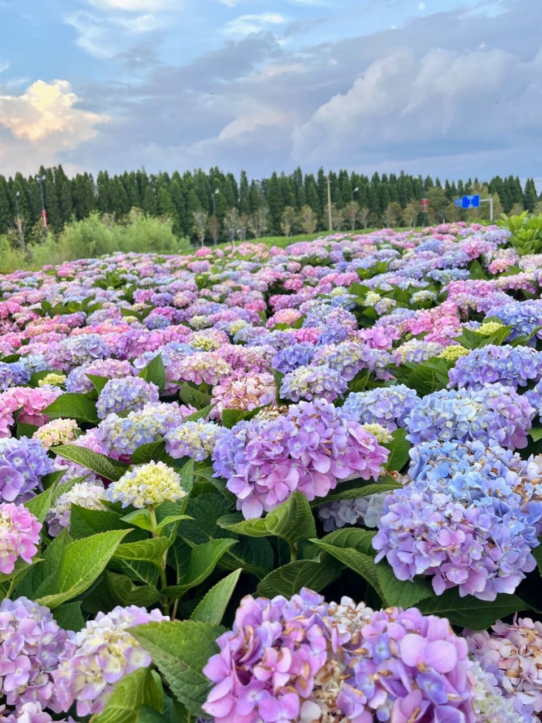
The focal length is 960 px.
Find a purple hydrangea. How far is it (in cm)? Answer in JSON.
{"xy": [294, 456], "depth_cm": 116.9}
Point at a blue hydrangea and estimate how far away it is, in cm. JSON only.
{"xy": [382, 405], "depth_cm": 151.6}
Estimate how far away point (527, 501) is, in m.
1.14
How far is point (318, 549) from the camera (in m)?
1.16
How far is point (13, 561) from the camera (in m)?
1.09
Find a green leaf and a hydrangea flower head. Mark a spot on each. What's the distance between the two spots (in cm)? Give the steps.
Green leaf: at (471, 609), depth ~ 110.3 cm
Hydrangea flower head: at (147, 486), depth ~ 117.3 cm
Offset in the image plane ~ 40.4 cm
Depth offset = 117.3 - 110.3 = 7.0 cm
Straight-line distance = sqrt(offset in the image plane**2 + depth offset**2) = sqrt(40.4**2 + 7.0**2) = 41.0 cm
